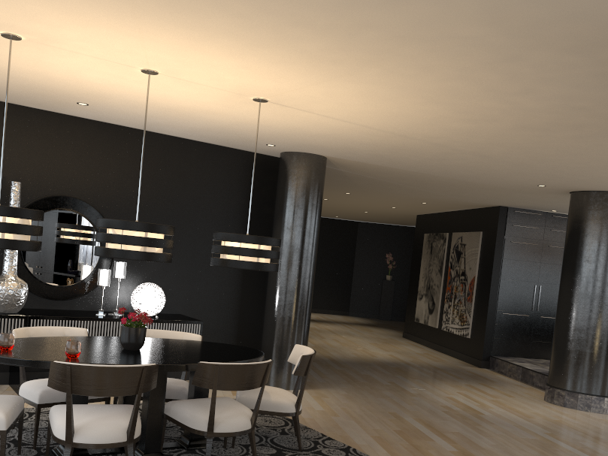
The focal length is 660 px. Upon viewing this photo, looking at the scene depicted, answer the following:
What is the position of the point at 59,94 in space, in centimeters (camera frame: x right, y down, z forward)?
(-210, -114, 590)

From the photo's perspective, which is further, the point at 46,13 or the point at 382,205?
the point at 382,205

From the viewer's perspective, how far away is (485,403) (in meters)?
7.94

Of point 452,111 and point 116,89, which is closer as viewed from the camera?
point 452,111

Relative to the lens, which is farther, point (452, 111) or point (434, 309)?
point (434, 309)

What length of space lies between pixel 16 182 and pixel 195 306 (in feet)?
7.83

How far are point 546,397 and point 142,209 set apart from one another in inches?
220

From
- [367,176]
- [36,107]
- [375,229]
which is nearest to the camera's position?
[36,107]

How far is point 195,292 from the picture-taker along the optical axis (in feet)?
25.0

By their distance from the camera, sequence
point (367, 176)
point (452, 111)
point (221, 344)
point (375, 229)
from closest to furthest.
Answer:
point (452, 111) → point (221, 344) → point (367, 176) → point (375, 229)

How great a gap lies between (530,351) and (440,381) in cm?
271

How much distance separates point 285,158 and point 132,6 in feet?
14.0

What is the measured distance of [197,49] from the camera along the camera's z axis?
13.6ft

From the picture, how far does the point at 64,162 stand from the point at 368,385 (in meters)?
4.49

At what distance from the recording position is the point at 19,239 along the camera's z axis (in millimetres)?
4163

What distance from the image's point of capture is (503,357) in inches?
427

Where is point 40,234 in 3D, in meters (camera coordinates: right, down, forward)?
(-1.68, 0.04, 4.27)

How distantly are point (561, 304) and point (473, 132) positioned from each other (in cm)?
379

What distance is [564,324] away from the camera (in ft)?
27.3

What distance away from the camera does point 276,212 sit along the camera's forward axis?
7.77 metres

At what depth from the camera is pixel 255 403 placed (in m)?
5.06

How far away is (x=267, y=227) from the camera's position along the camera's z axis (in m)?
8.16

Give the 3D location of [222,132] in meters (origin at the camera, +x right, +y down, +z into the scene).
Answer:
(-0.84, -0.97, 6.94)
